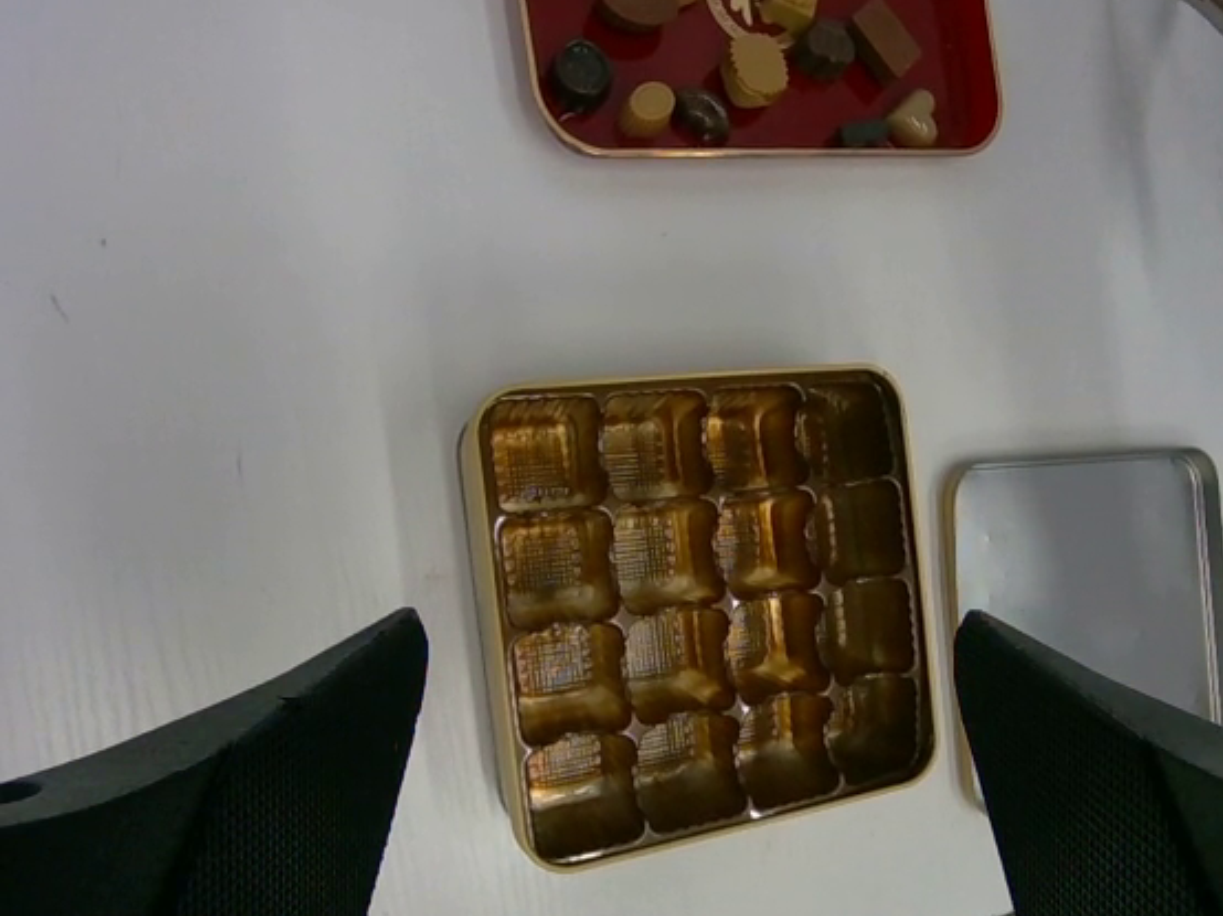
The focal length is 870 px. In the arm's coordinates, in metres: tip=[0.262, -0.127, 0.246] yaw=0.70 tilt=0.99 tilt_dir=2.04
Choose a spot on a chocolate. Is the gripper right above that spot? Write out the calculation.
Chocolate: pixel (581, 73)
Going straight down, the gripper lands at: (515, 604)
Offset right in the picture ≈ 0.021 m
Offset up in the picture ≈ 0.224 m
Picture right, in the arm's axes = (cos(yaw), sin(yaw)) = (cos(0.70), sin(0.70)) = (0.765, 0.644)
Picture up, in the arm's axes = (-sin(yaw), cos(yaw)) = (-0.644, 0.765)
Move = offset right × picture right + offset up × picture up = 0.021 × (0.765, 0.644) + 0.224 × (-0.644, 0.765) = (-0.128, 0.185) m
Target = tip + move = (0.262, -0.127) + (-0.128, 0.185) = (0.134, 0.058) m
Distance to move = √((-0.128)² + 0.185²) = 0.225 m
Lined up (within 0.02 m)? 0.225 ≥ 0.02, so no
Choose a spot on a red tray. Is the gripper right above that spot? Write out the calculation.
Red tray: pixel (950, 23)
Going straight down, the gripper lands at: (515, 604)
Offset right in the picture ≈ 0.213 m
Offset up in the picture ≈ 0.296 m
Picture right, in the arm's axes = (cos(yaw), sin(yaw)) = (cos(0.70), sin(0.70)) = (0.765, 0.644)
Picture up, in the arm's axes = (-sin(yaw), cos(yaw)) = (-0.644, 0.765)
Move = offset right × picture right + offset up × picture up = 0.213 × (0.765, 0.644) + 0.296 × (-0.644, 0.765) = (-0.028, 0.364) m
Target = tip + move = (0.262, -0.127) + (-0.028, 0.364) = (0.234, 0.237) m
Distance to move = √((-0.028)² + 0.364²) = 0.365 m
Lined up (within 0.02 m)? 0.365 ≥ 0.02, so no
